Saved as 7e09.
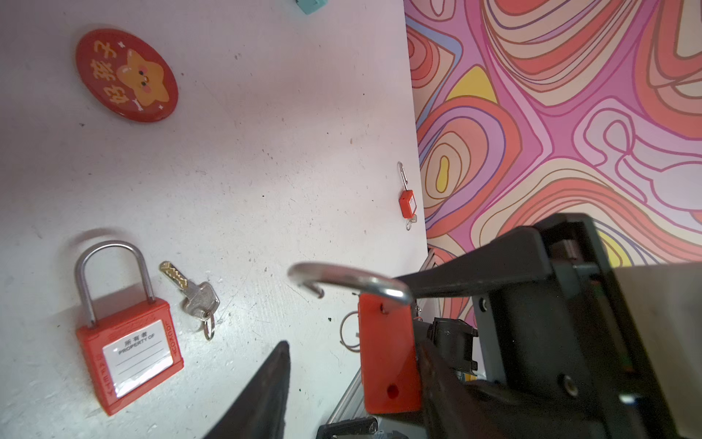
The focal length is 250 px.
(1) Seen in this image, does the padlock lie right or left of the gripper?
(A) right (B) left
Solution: B
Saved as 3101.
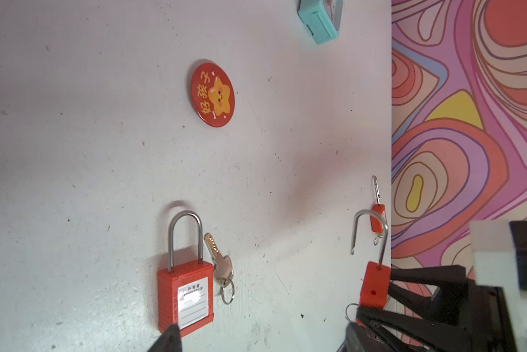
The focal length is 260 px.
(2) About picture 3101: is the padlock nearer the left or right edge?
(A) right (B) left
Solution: B
